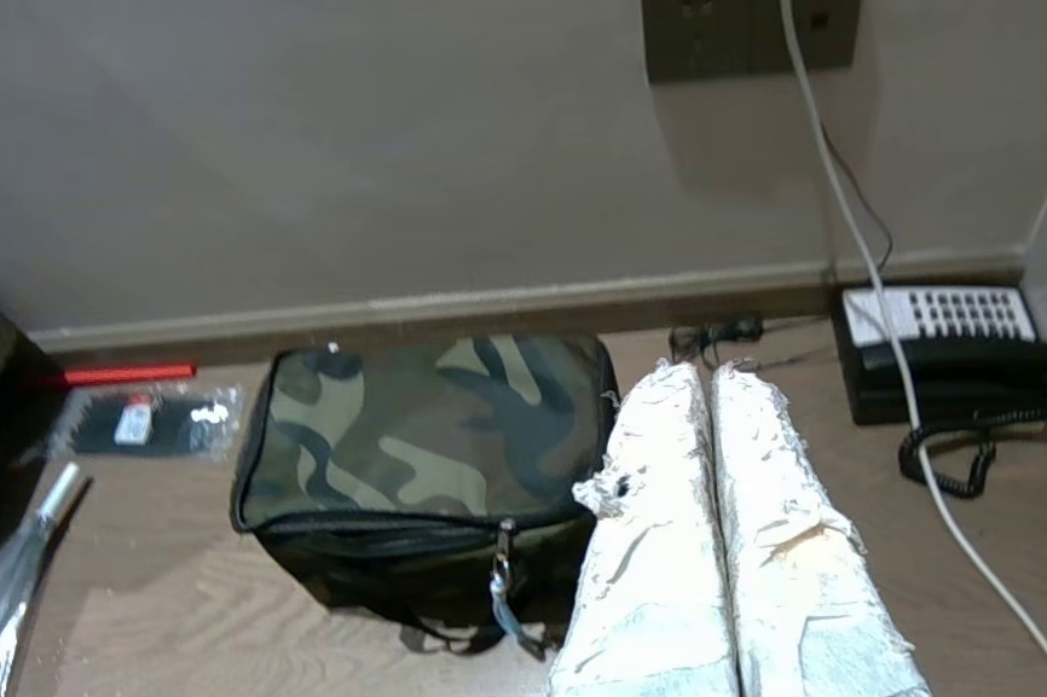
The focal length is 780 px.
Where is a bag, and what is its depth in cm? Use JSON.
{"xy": [422, 445], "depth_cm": 65.1}
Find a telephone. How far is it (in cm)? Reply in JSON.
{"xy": [987, 370], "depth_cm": 77.7}
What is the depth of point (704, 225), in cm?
80.1
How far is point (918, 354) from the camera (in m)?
0.777
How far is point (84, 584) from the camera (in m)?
0.814
